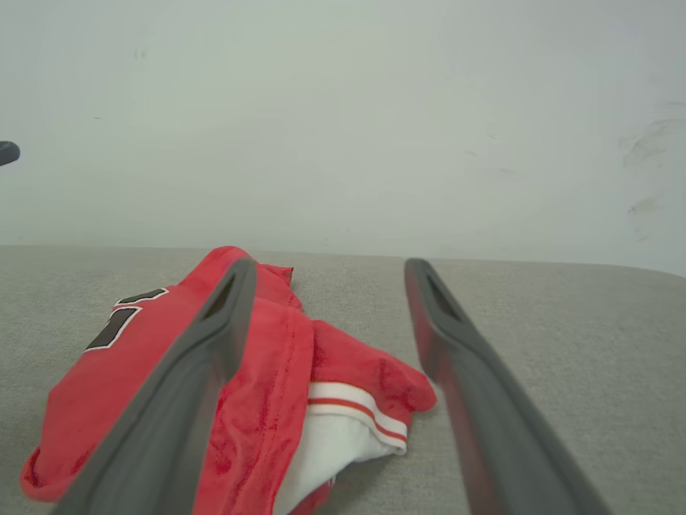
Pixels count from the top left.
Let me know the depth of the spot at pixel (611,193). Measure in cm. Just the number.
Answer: 55.1
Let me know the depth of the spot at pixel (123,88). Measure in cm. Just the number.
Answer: 56.5
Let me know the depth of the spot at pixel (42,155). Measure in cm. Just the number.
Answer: 63.4
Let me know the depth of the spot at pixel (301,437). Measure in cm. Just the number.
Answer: 17.8
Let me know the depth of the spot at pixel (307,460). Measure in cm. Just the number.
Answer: 17.2
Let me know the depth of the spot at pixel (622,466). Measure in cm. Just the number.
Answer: 21.7
